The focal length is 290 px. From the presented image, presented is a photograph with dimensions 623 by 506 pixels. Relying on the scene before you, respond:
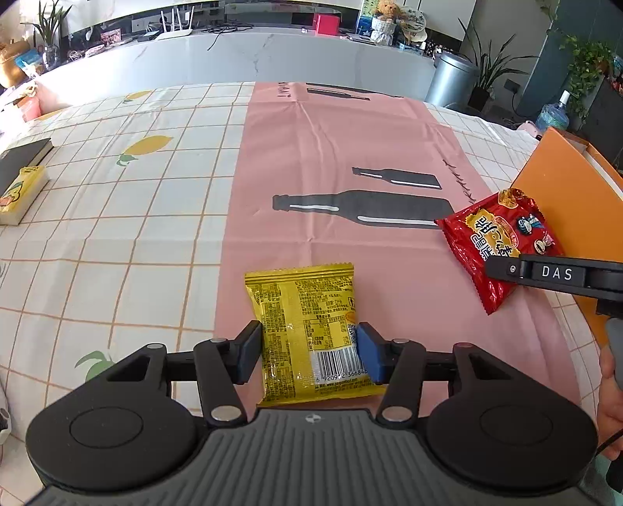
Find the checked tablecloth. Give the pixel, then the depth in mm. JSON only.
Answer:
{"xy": [136, 217], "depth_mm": 205}

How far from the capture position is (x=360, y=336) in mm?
137

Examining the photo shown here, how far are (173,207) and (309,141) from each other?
16.1cm

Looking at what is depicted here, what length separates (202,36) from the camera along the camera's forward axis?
3.541ft

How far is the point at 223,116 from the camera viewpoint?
1.024ft

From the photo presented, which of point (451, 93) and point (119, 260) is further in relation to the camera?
point (451, 93)

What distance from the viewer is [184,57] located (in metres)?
1.148

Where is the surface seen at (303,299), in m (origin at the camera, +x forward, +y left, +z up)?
(0.156, 0.005, -0.021)

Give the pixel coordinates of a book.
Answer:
(22, 155)

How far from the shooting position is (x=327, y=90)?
1.312 feet

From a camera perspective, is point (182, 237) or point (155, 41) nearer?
point (182, 237)

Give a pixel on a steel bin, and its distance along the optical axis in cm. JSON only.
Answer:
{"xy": [452, 79], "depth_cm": 123.8}

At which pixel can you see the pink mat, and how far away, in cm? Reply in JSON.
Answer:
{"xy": [350, 135], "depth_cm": 31.6}

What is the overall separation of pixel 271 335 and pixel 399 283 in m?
0.104

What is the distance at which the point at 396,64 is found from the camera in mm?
1337

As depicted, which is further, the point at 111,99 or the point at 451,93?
the point at 451,93

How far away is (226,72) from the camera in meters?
1.282

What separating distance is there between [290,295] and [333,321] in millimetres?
27

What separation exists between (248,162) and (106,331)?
192 mm

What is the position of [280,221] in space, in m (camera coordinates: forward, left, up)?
(0.221, 0.024, 0.030)

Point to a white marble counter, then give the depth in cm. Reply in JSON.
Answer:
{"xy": [248, 57], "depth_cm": 123.9}

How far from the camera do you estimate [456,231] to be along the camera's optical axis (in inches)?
8.68
